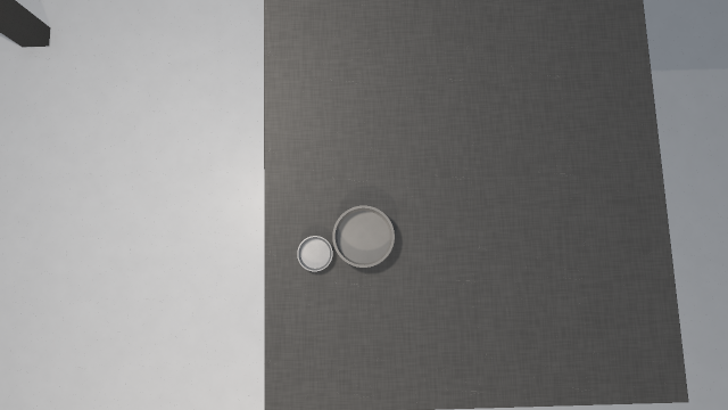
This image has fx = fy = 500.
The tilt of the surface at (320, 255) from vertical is 90 deg.
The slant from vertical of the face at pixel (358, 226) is 90 deg.
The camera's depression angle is 82 deg.
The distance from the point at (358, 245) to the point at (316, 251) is 3 inches.
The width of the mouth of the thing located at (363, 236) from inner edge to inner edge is 4 inches.
